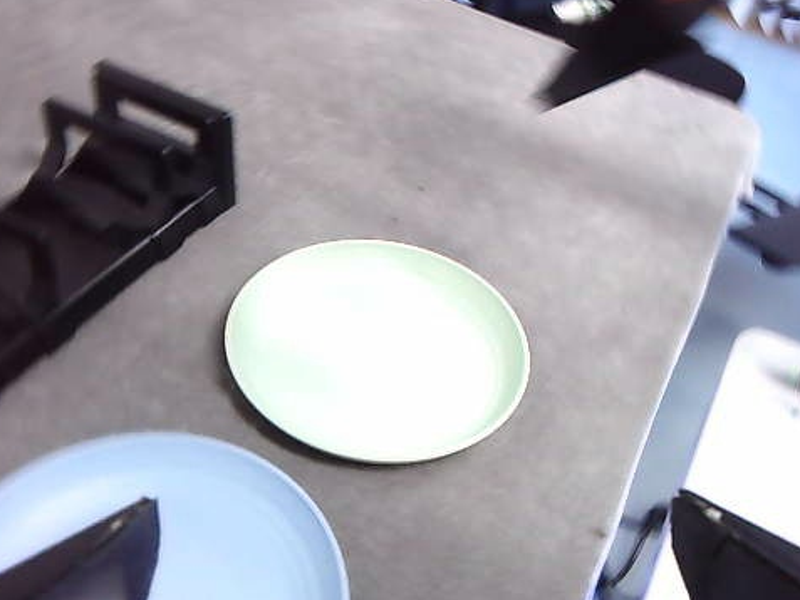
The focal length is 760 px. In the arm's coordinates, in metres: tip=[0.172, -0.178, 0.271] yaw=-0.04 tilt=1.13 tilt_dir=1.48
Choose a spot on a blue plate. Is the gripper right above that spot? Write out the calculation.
Blue plate: at (213, 594)
Spot straight below the gripper: below the image
Error right in the image ≈ -0.076 m
Error up in the image ≈ 0.115 m
Image right, in the arm's axes = (cos(yaw), sin(yaw)) = (cos(-0.04), sin(-0.04)) = (0.999, -0.040)
Image up, in the arm's axes = (-sin(yaw), cos(yaw)) = (0.040, 0.999)
Move = error right × image right + error up × image up = -0.076 × (0.999, -0.040) + 0.115 × (0.040, 0.999) = (-0.071, 0.118) m
Target = tip + move = (0.172, -0.178) + (-0.071, 0.118) = (0.101, -0.060) m
Length of the move = √((-0.071)² + 0.118²) = 0.138 m
Lined up (within 0.02 m)? 0.138 ≥ 0.02, so no
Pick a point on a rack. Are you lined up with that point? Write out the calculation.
Rack: at (27, 240)
Spot straight below the gripper: below the image
Error right in the image ≈ -0.210 m
Error up in the image ≈ 0.294 m
Image right, in the arm's axes = (cos(yaw), sin(yaw)) = (cos(-0.04), sin(-0.04)) = (0.999, -0.040)
Image up, in the arm's axes = (-sin(yaw), cos(yaw)) = (0.040, 0.999)
Move = error right × image right + error up × image up = -0.210 × (0.999, -0.040) + 0.294 × (0.040, 0.999) = (-0.198, 0.302) m
Target = tip + move = (0.172, -0.178) + (-0.198, 0.302) = (-0.026, 0.124) m
Length of the move = √((-0.198)² + 0.302²) = 0.361 m
Lined up (within 0.02 m)? 0.361 ≥ 0.02, so no
